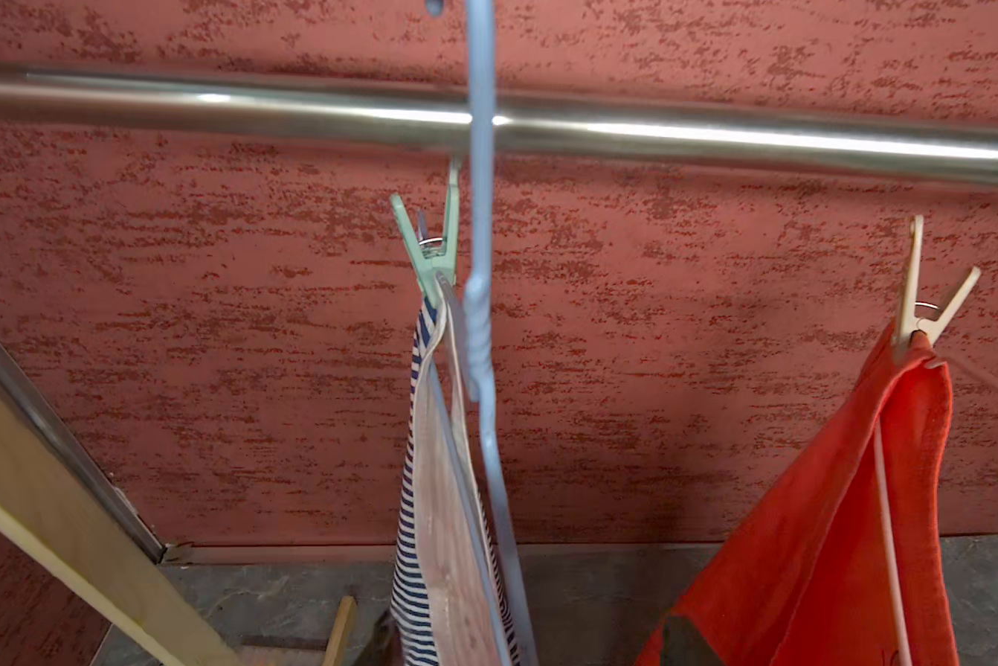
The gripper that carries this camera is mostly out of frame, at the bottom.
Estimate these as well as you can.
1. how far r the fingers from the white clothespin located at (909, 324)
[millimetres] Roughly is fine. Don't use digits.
two hundred seventy-eight millimetres
